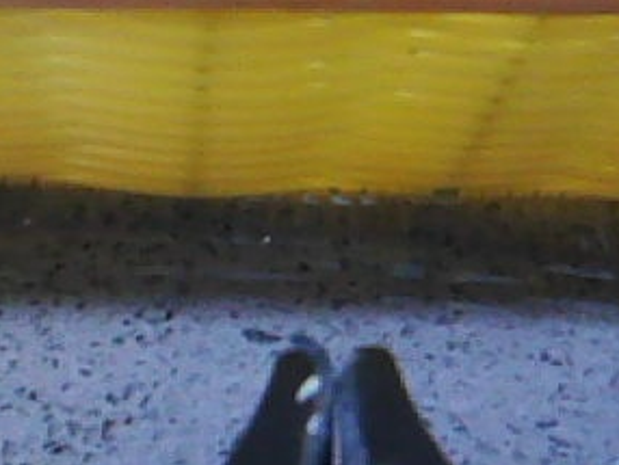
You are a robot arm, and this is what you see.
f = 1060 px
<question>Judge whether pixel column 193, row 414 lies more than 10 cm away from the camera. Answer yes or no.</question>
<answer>Yes</answer>
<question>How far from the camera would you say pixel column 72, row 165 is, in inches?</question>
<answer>~7.2 in</answer>
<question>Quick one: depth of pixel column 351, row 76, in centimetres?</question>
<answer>~15.3 cm</answer>
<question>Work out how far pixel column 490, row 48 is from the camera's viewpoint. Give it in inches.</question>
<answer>~5.7 in</answer>
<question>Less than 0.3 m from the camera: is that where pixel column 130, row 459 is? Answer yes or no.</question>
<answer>Yes</answer>
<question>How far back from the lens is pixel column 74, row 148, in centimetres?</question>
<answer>~17.7 cm</answer>
